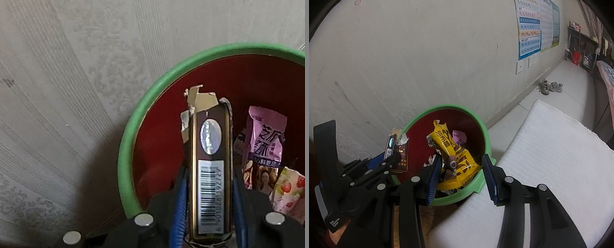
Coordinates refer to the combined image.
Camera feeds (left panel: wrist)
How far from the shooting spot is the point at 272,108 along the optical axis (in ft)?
0.926

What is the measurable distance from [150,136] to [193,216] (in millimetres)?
151

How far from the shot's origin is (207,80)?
0.885ft

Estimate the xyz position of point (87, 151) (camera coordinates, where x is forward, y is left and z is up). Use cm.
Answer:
(37.2, 10.5, -4.4)

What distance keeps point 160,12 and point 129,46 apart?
6.0 cm

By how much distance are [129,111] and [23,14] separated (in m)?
0.226

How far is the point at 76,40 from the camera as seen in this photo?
0.245m

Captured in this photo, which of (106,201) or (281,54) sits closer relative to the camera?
(281,54)

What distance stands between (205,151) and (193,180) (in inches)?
0.65

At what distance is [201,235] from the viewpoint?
0.103m

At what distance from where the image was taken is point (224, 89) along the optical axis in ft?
0.934

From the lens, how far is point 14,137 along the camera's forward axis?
0.265m

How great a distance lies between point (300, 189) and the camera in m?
0.224

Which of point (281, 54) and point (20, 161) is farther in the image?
point (20, 161)

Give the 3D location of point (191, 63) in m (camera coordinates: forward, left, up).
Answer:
(0.243, -0.039, 0.064)

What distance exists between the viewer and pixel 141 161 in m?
0.235

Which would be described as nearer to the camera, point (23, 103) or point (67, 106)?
point (23, 103)
